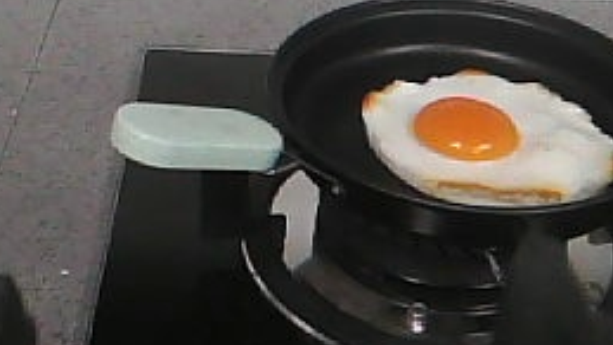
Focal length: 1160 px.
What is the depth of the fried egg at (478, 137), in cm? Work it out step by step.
Physical size ≈ 10.1 cm
Endpoints: (368, 137), (611, 137)
Size in pixels = 611 - 368 = 243 px
Distance from the camera = focal length × physical size / size in pixels = 1160 × 10.1 / 243 = 48.2 cm
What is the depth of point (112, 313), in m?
0.479
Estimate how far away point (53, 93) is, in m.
0.627
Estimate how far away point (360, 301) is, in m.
0.474
